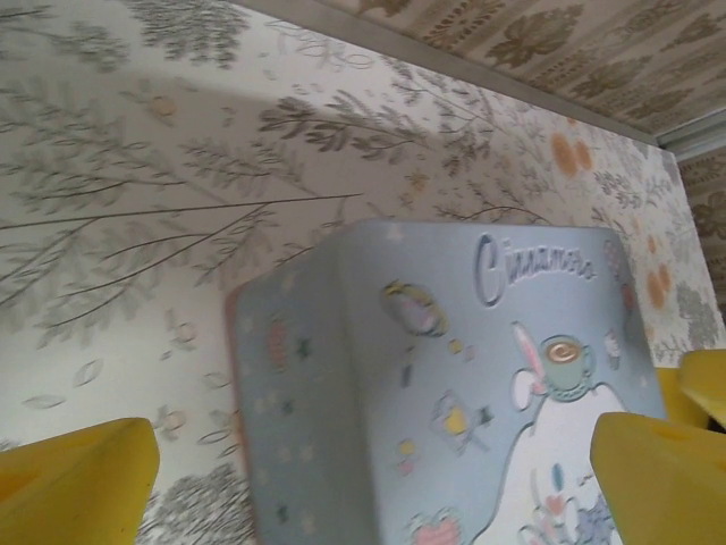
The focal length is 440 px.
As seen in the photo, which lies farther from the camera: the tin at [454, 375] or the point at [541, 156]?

point at [541, 156]

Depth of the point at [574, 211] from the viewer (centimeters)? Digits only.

36.0

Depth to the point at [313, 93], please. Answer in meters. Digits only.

0.210

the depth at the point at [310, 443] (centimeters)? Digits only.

11.5

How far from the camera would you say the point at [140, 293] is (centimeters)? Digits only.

14.3

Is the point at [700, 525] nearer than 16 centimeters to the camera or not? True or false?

true

